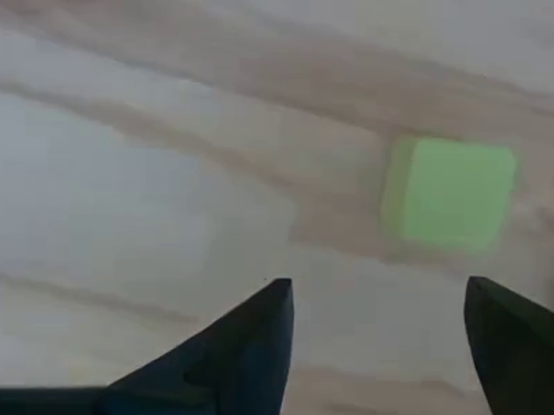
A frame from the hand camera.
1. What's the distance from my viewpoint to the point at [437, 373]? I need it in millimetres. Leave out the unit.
160
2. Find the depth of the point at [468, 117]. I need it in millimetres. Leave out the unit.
142
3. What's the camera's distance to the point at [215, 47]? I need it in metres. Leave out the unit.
0.143
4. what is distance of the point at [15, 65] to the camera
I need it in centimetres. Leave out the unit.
14.7
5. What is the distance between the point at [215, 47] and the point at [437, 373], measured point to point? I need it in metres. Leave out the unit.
0.139
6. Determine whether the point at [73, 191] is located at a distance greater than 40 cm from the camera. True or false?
false
